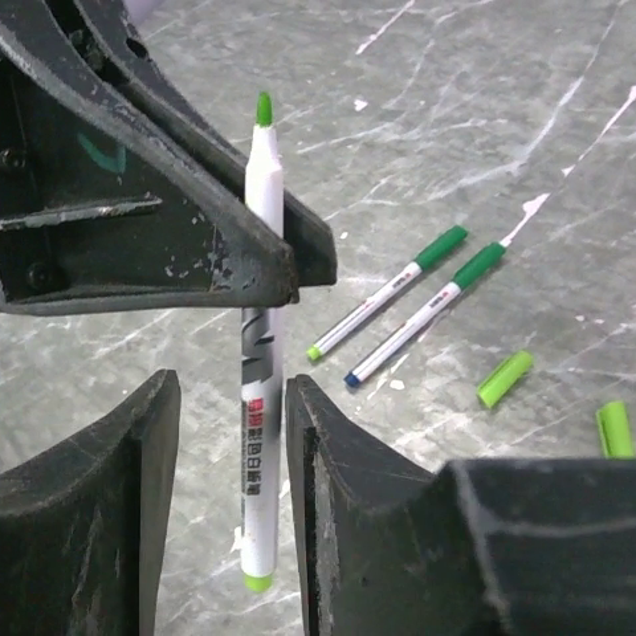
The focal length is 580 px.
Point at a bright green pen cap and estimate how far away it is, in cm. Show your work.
Pixel: (516, 365)
Endpoints: (482, 400), (527, 353)
Apparent size = √((527 − 482)² + (400 − 353)²) = 65 px
Actual size ≈ 4.1 cm
Depth = focal length × actual size / apparent size = 580 × 4.1 / 65 = 36.6 cm
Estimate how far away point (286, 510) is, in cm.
36.9
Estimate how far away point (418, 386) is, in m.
0.379
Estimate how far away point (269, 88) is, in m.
0.553
